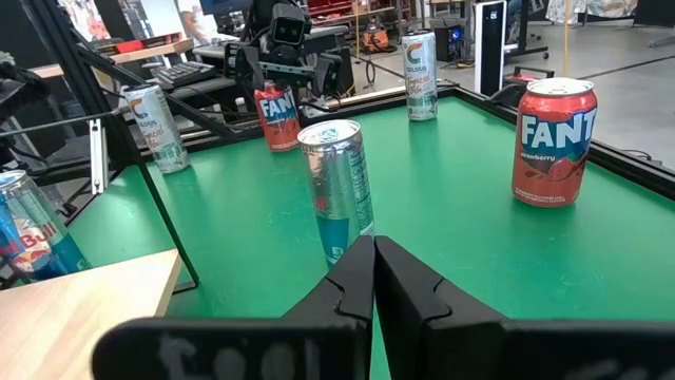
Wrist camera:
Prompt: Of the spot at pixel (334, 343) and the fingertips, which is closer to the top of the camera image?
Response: The fingertips.

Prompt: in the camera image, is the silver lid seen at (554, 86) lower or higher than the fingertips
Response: Higher.

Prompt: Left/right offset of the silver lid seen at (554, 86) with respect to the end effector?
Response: Right: 7.9 inches.

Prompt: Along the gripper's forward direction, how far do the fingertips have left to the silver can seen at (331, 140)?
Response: 6.7 inches.

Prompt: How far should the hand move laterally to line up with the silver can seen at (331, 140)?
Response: Left: 0.7 inches.

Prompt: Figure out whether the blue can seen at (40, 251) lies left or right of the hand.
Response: Left.

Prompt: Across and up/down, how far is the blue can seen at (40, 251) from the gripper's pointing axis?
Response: Left: 11.8 inches, down: 4.4 inches.

